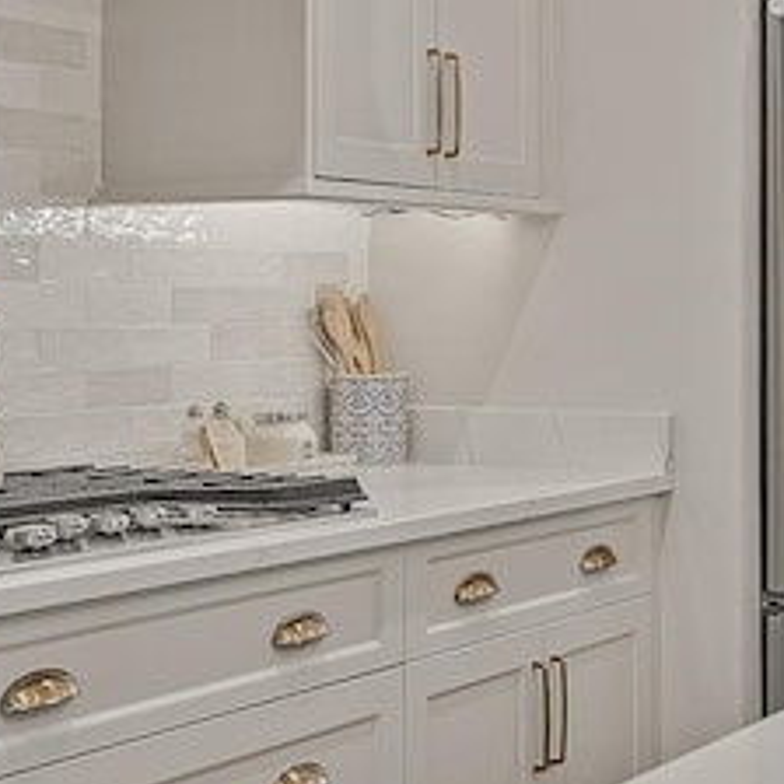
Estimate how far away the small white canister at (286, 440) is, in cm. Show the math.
Edges: (246, 440), (317, 440)
Actual size ~ 11.7 cm
Apparent size = 317 - 246 = 71 px
Focal length ~ 1940 px
Distance = focal length * actual size / apparent size = 1940 * 11.7 / 71 = 319.7 cm
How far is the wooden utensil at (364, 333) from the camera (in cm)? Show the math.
Edges: (358, 295), (375, 373)
Actual size ~ 15.0 cm
Apparent size = sqrt((375 - 358)**2 + (373 - 295)**2) = 80 px
Distance = focal length * actual size / apparent size = 1940 * 15.0 / 80 = 363.8 cm
